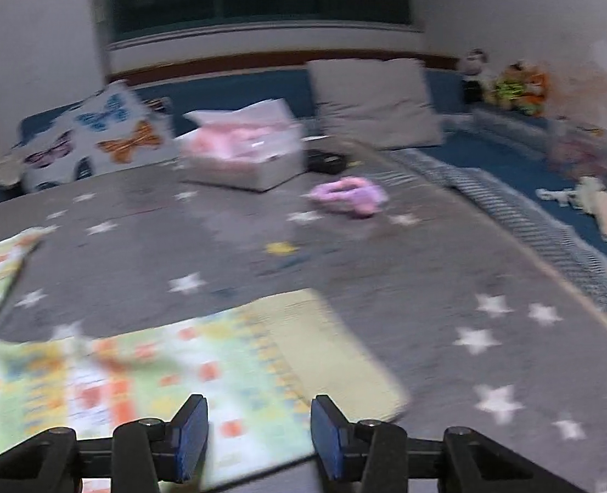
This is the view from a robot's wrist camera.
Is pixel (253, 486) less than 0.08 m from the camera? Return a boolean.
false
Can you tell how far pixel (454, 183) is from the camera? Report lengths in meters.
1.455 m
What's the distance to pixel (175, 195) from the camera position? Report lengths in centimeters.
43.0 cm
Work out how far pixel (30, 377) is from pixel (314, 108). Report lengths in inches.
74.2 in
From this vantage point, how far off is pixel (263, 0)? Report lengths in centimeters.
235.0 cm
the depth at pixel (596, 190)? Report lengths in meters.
1.176 m
